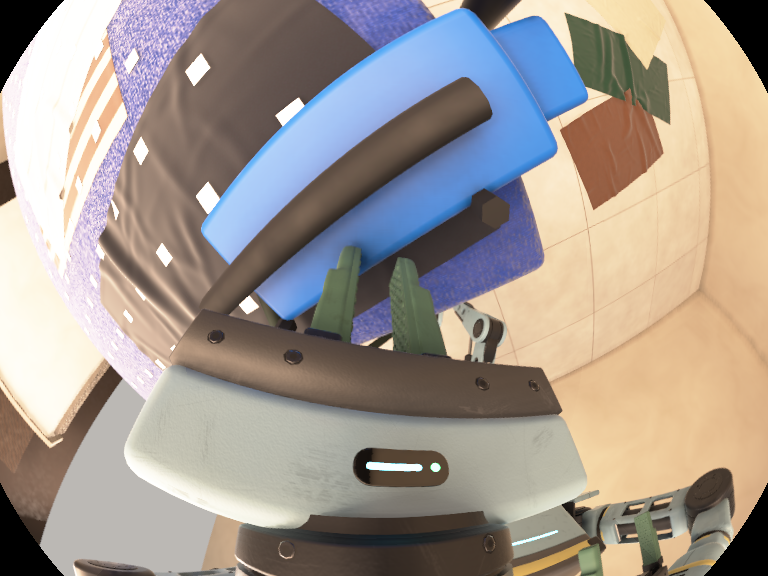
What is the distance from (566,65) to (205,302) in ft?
0.92

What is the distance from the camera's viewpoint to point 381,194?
0.13 metres

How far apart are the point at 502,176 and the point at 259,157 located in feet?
0.44

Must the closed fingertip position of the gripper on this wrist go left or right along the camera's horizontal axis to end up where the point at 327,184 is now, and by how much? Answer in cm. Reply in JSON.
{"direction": "left", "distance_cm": 1.9}

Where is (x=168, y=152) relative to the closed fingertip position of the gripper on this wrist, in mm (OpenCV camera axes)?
(-219, -128, 25)

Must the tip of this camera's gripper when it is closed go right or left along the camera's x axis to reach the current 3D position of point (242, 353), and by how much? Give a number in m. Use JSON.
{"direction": "left", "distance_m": 0.028}

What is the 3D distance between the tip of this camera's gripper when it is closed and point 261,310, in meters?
0.19

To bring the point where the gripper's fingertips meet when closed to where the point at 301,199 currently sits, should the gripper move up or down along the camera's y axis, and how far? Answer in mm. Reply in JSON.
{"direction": "up", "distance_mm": 26}

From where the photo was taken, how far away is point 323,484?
0.114 ft

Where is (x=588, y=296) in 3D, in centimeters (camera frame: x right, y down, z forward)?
(120.6, 5.0, 120.0)

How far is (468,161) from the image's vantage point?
11.7 cm

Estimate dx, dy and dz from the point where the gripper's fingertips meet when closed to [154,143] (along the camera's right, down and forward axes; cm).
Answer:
(-24.2, -14.3, 1.7)

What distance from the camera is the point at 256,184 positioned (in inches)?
5.06

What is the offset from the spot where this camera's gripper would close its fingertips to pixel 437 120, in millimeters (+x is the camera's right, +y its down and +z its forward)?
(25, -51, -69)

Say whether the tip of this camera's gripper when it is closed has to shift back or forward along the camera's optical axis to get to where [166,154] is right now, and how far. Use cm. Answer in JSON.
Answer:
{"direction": "forward", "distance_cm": 2.6}

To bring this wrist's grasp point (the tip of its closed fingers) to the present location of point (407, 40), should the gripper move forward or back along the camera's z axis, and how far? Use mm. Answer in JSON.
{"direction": "back", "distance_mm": 68}

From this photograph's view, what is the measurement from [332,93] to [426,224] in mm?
86

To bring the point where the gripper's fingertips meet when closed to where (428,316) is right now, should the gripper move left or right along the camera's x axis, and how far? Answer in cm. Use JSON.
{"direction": "right", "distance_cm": 2.3}

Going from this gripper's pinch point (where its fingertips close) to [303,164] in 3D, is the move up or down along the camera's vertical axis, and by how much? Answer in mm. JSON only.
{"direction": "up", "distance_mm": 53}

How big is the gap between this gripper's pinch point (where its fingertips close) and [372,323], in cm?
13.4
